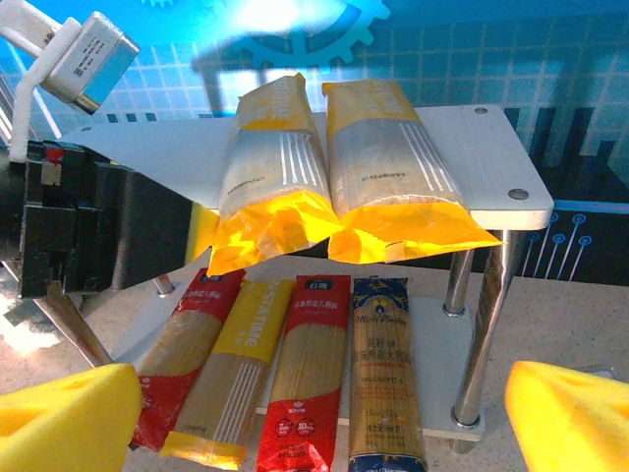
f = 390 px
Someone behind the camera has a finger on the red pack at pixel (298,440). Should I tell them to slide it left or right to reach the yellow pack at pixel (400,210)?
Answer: Right.
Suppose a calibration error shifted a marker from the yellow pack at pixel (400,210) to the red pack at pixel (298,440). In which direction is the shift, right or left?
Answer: Left.
